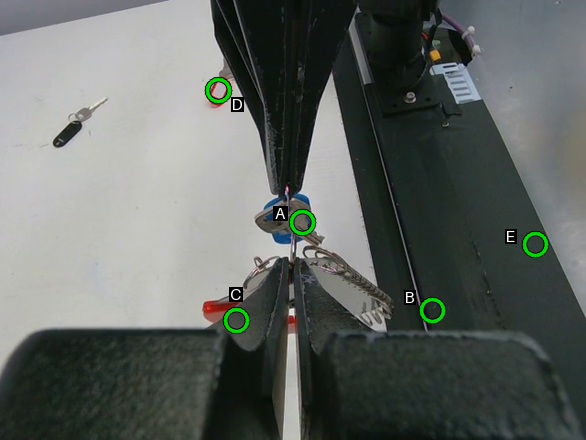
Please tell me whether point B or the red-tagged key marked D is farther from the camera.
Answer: the red-tagged key marked D
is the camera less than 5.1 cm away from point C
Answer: nope
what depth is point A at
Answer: about 16.6 cm
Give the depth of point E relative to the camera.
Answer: about 33.1 cm
